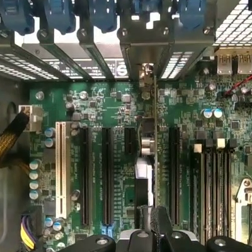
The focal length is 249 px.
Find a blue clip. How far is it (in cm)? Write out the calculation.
Pixel: (59, 12)
Opposite edges: (47, 15), (72, 10)
Apparent size = √((72 - 47)² + (15 - 10)²) = 25 px
Physical size ≈ 1.1 cm
Depth = focal length · physical size / apparent size = 249 · 1.1 / 25 = 11.0 cm
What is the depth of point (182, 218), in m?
0.230
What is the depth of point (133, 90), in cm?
23.4
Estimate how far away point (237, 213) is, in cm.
22.8
